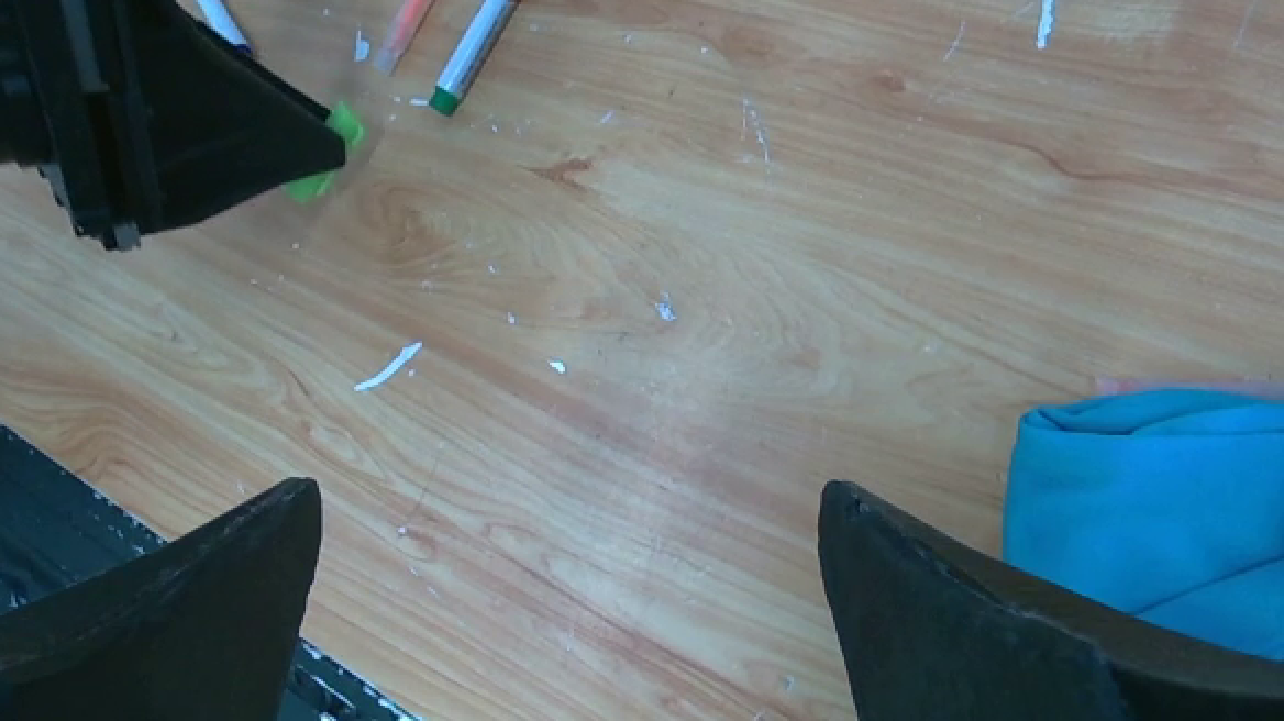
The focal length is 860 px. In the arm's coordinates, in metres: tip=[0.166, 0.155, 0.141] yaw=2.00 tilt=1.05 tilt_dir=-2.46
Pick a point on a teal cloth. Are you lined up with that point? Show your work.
Teal cloth: pixel (1153, 502)
Spot straight below the gripper: (719, 499)
Gap right in the image ≈ 0.112 m
Gap up in the image ≈ -0.001 m
Image right, in the arm's axes = (cos(yaw), sin(yaw)) = (cos(2.00), sin(2.00)) = (-0.416, 0.909)
Image up, in the arm's axes = (-sin(yaw), cos(yaw)) = (-0.909, -0.416)
Move = gap right · image right + gap up · image up = 0.112 · (-0.416, 0.909) + (-0.001) · (-0.909, -0.416) = (-0.046, 0.102) m
New position = tip + move = (0.166, 0.155) + (-0.046, 0.102) = (0.120, 0.257) m
Length of the move = √((-0.046)² + 0.102²) = 0.112 m
Lined up (within 0.02 m)? 0.112 ≥ 0.02, so no
